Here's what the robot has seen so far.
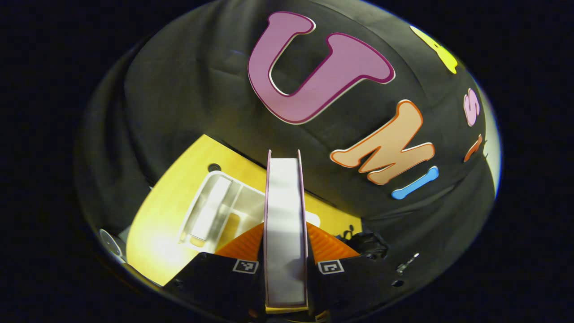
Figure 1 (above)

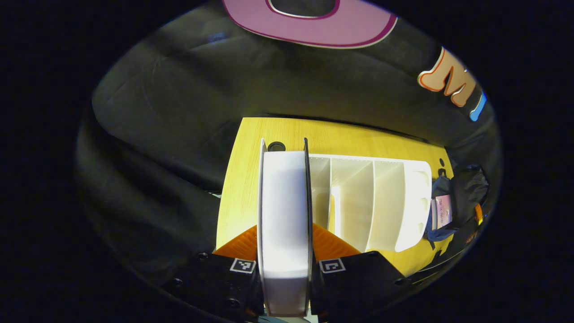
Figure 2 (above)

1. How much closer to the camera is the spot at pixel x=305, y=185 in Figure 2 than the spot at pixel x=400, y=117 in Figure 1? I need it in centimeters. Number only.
13.9
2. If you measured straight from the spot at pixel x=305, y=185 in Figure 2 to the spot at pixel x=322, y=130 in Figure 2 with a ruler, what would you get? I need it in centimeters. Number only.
38.3
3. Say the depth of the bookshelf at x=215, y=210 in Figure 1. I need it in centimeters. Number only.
22.2
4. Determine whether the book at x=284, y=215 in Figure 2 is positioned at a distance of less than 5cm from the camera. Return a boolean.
False
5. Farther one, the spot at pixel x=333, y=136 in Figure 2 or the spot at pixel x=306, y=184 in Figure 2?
spot at pixel x=333, y=136 in Figure 2
